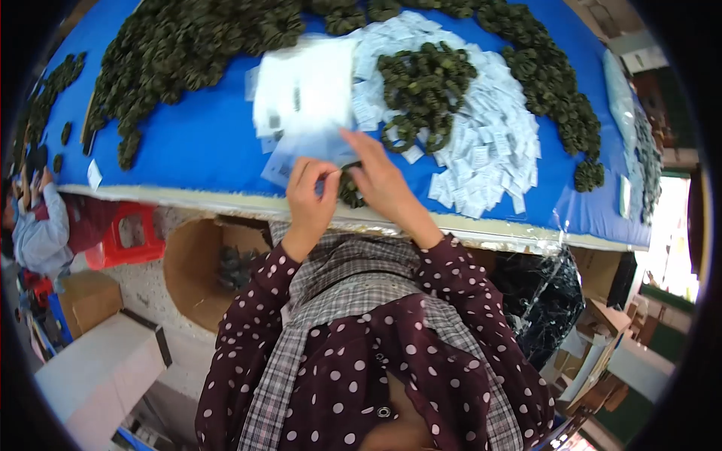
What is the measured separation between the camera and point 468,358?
0.606 ft

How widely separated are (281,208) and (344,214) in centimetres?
11.5

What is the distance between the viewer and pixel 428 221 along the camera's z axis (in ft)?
1.130

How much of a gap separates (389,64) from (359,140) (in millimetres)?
162

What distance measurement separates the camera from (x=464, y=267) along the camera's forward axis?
13.35 inches

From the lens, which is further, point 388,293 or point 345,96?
point 345,96

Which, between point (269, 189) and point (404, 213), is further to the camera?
point (269, 189)

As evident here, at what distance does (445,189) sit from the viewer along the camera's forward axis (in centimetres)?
41.0

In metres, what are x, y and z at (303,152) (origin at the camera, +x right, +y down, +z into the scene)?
(-0.080, -0.111, 0.359)

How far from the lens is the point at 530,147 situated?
375mm

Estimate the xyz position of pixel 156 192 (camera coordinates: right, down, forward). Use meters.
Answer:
(-0.448, -0.064, 0.380)

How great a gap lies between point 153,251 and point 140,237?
0.539ft

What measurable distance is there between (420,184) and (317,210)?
0.201 m

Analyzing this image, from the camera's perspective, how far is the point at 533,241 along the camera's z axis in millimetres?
435

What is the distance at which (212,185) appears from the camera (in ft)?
1.272

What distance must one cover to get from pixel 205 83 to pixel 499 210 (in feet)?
2.225

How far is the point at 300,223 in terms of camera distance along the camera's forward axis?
1.126ft

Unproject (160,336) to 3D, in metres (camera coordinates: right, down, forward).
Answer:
(-1.346, 0.811, 1.023)

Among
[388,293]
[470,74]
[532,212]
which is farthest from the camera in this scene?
[532,212]

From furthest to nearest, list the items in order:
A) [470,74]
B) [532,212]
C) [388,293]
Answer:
[532,212]
[470,74]
[388,293]

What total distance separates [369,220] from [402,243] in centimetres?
14.9

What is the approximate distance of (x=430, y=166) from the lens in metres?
0.410

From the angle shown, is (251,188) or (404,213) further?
(251,188)
